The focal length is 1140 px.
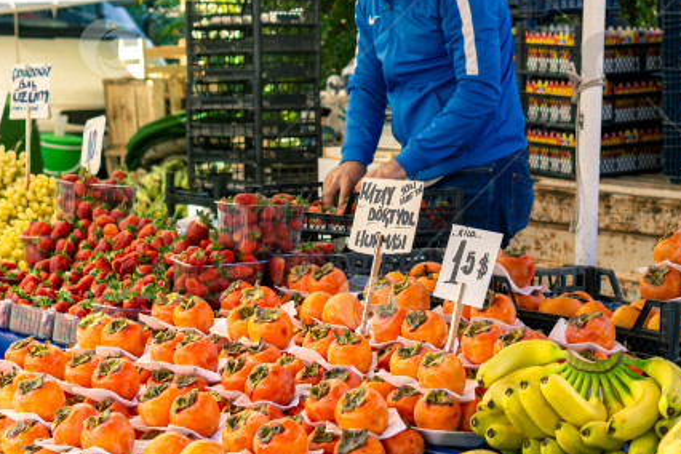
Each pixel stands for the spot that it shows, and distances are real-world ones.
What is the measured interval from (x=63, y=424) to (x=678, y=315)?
131 cm

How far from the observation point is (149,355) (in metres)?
2.76

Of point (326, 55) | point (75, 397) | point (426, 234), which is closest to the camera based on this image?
point (75, 397)

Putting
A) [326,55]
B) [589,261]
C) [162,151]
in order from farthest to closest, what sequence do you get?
1. [326,55]
2. [162,151]
3. [589,261]

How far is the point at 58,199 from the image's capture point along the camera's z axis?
4.32 m

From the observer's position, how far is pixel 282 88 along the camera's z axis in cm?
595

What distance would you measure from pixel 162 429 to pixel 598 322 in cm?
94

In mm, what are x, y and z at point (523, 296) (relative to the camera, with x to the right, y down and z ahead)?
(460, 175, 2845)

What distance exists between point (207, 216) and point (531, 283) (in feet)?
4.01

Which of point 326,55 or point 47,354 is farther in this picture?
point 326,55

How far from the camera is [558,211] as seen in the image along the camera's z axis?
6.41m

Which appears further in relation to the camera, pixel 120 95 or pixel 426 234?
pixel 120 95

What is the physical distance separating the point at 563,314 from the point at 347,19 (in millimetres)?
8868

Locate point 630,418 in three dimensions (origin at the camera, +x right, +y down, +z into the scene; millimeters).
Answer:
(485, 321, 1880)

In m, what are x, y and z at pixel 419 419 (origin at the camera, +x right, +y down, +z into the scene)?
(0.16, 0.39, 2.32)

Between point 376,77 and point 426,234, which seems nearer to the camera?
point 426,234

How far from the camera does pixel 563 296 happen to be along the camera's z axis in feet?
8.95

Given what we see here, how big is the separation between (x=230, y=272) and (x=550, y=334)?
4.02 feet

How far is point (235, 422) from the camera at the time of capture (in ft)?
7.49

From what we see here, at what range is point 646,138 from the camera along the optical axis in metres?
6.46

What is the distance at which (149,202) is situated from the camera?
4863mm

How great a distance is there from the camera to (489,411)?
211 centimetres

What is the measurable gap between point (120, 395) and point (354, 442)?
691mm
